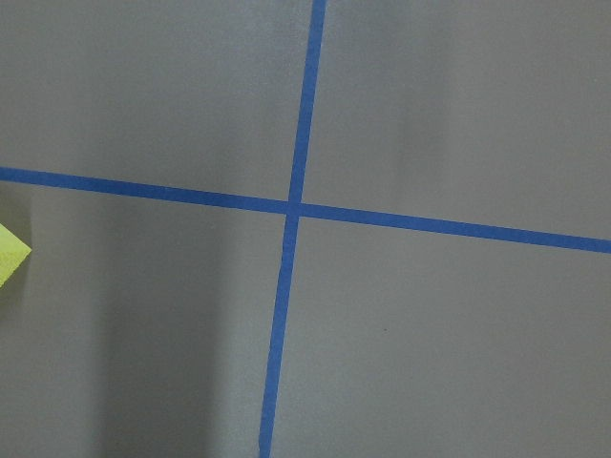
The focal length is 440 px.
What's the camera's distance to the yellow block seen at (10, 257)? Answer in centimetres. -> 30.6 cm
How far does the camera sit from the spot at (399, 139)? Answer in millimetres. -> 337 mm
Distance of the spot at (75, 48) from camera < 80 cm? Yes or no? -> yes
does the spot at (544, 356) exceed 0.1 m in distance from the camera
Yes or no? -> yes
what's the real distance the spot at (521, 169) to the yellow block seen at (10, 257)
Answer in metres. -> 0.381 m
